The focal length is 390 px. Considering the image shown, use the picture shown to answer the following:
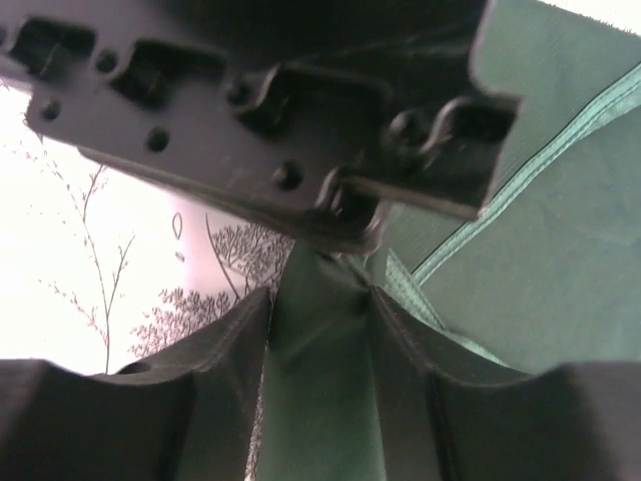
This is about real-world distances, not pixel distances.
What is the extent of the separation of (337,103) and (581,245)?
19.9 cm

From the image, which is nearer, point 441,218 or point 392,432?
point 392,432

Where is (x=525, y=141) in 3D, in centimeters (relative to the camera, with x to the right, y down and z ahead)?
(9.2, -4.6, 17.5)

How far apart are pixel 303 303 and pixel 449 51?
4.73 inches

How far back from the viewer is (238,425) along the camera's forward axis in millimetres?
100

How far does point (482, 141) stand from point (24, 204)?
142 mm

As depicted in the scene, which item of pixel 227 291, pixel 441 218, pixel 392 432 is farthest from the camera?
pixel 441 218

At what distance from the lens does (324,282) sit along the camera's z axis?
0.149 meters

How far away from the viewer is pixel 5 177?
125 millimetres

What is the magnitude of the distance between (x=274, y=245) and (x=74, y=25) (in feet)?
0.343

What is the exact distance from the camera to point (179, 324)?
0.147 metres

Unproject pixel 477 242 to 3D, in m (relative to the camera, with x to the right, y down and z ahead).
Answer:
(0.071, -0.001, 0.178)

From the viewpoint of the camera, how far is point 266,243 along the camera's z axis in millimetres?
151

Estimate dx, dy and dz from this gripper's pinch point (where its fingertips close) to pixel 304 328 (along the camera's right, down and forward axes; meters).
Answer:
(-0.005, 0.013, 0.003)

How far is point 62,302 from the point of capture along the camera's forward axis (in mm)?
135

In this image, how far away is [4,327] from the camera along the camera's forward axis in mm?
131

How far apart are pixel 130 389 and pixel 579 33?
21.9cm

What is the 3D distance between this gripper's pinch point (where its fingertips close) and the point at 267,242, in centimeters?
2.8

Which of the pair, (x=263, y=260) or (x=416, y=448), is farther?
(x=263, y=260)

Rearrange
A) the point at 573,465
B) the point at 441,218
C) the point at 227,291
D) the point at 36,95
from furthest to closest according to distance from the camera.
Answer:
the point at 441,218
the point at 227,291
the point at 36,95
the point at 573,465

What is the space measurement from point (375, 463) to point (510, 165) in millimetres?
142

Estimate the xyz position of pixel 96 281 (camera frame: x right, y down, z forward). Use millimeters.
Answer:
(-78, 13, 137)

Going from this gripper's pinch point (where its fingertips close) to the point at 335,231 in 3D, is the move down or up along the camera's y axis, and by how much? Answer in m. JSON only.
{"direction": "up", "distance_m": 0.021}

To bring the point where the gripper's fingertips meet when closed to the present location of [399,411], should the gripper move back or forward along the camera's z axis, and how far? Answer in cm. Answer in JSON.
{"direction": "back", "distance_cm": 5.5}

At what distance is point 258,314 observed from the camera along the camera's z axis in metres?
0.129

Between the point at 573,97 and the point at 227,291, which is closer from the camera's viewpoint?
the point at 227,291

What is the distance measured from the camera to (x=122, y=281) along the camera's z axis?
0.139 m
